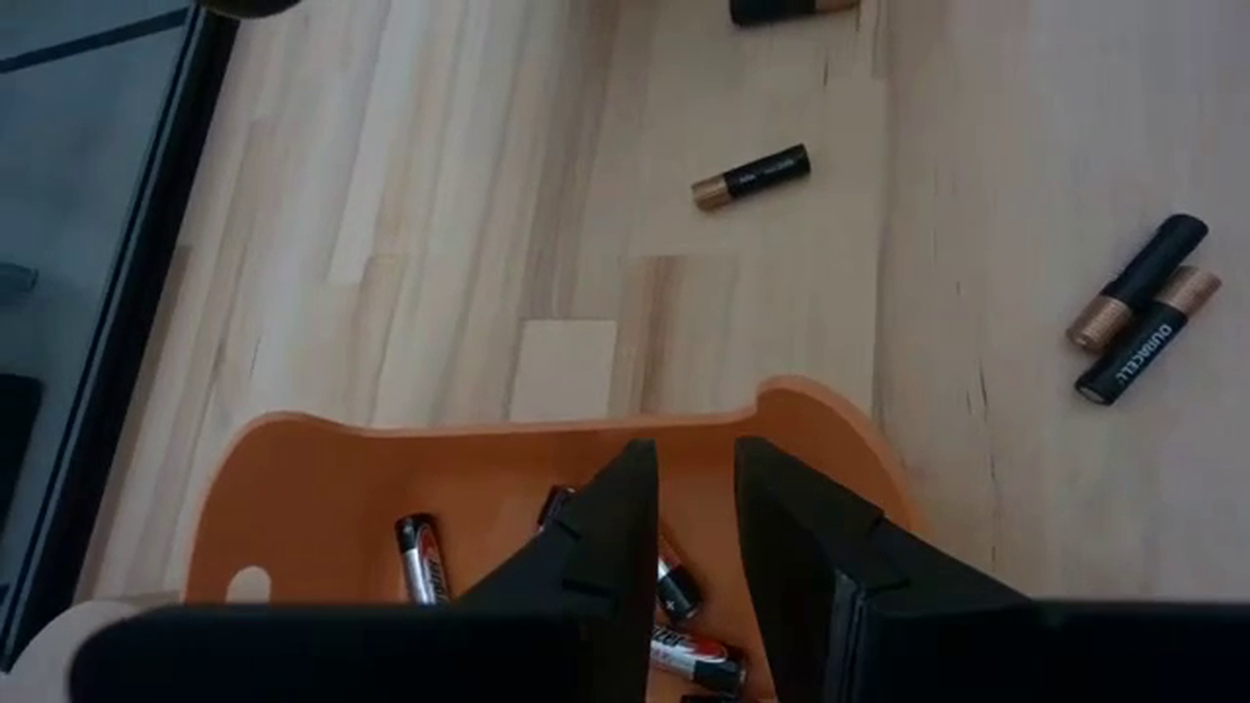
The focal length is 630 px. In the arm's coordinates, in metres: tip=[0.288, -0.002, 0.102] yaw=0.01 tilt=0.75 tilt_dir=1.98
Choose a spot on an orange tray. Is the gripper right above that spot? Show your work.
Orange tray: pixel (352, 489)
Spot straight below the gripper: (777, 516)
Gap right in the picture ≈ -0.145 m
Gap up in the picture ≈ 0.012 m
Picture right, in the arm's axes = (cos(yaw), sin(yaw)) = (cos(0.01), sin(0.01)) = (1.000, 0.010)
Picture up, in the arm's axes = (-sin(yaw), cos(yaw)) = (-0.010, 1.000)
Move = gap right × picture right + gap up × picture up = -0.145 × (1.000, 0.010) + 0.012 × (-0.010, 1.000) = (-0.145, 0.011) m
Goal = tip + move = (0.288, -0.002) + (-0.145, 0.011) = (0.143, 0.009) m
Distance to move = √((-0.145)² + 0.011²) = 0.145 m
Lined up (within 0.02 m)? 0.145 ≥ 0.02, so no
